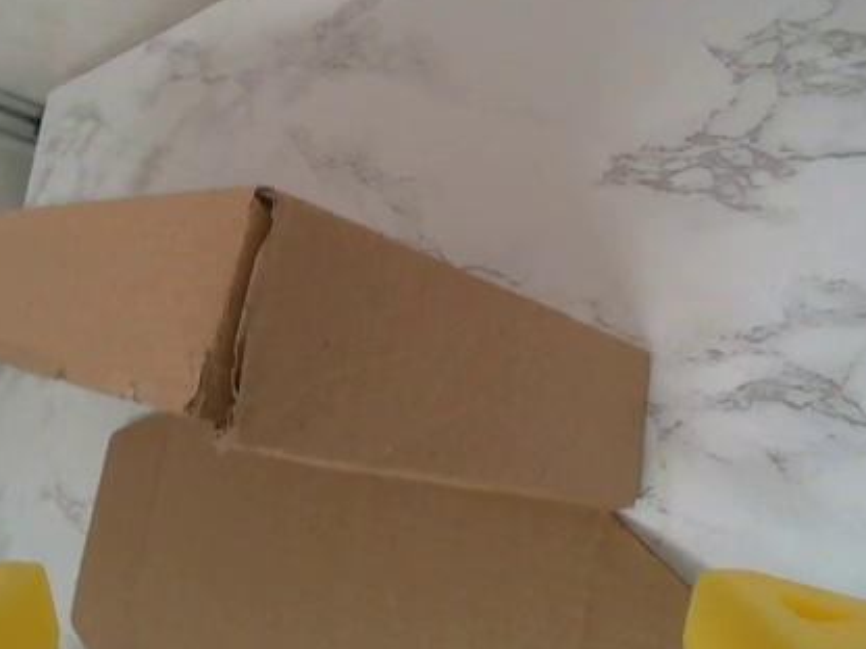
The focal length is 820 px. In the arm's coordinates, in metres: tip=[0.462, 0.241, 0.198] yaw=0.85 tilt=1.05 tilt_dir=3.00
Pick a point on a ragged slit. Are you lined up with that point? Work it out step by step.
Ragged slit: pixel (211, 404)
Where the gripper would land, going straight down: (854, 613)
Gap right in the image ≈ -0.055 m
Gap up in the image ≈ 0.035 m
Image right, in the arm's axes = (cos(yaw), sin(yaw)) = (cos(0.85), sin(0.85)) = (0.660, 0.751)
Image up, in the arm's axes = (-sin(yaw), cos(yaw)) = (-0.751, 0.660)
Move = gap right × image right + gap up × image up = -0.055 × (0.660, 0.751) + 0.035 × (-0.751, 0.660) = (-0.063, -0.018) m
Goal = tip + move = (0.462, 0.241) + (-0.063, -0.018) = (0.399, 0.223) m
Length of the move = √((-0.063)² + (-0.018)²) = 0.066 m
Lined up (within 0.02 m)? 0.066 ≥ 0.02, so no
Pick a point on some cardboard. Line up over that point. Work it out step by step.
Cardboard: pixel (244, 310)
Where the gripper would land, going straight down: (854, 613)
Gap right in the image ≈ -0.049 m
Gap up in the image ≈ 0.053 m
Image right, in the arm's axes = (cos(yaw), sin(yaw)) = (cos(0.85), sin(0.85)) = (0.660, 0.751)
Image up, in the arm's axes = (-sin(yaw), cos(yaw)) = (-0.751, 0.660)
Move = gap right × image right + gap up × image up = -0.049 × (0.660, 0.751) + 0.053 × (-0.751, 0.660) = (-0.072, -0.002) m
Goal = tip + move = (0.462, 0.241) + (-0.072, -0.002) = (0.390, 0.239) m
Length of the move = √((-0.072)² + (-0.002)²) = 0.072 m
Already lined up (within 0.02 m)? 0.072 ≥ 0.02, so no
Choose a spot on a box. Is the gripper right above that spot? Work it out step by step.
Box: pixel (359, 570)
Where the gripper would land, going straight down: (854, 613)
Gap right in the image ≈ -0.182 m
Gap up in the image ≈ 0.017 m
Image right, in the arm's axes = (cos(yaw), sin(yaw)) = (cos(0.85), sin(0.85)) = (0.660, 0.751)
Image up, in the arm's axes = (-sin(yaw), cos(yaw)) = (-0.751, 0.660)
Move = gap right × image right + gap up × image up = -0.182 × (0.660, 0.751) + 0.017 × (-0.751, 0.660) = (-0.133, -0.125) m
Goal = tip + move = (0.462, 0.241) + (-0.133, -0.125) = (0.329, 0.116) m
Length of the move = √((-0.133)² + (-0.125)²) = 0.183 m
Lined up (within 0.02 m)? 0.183 ≥ 0.02, so no
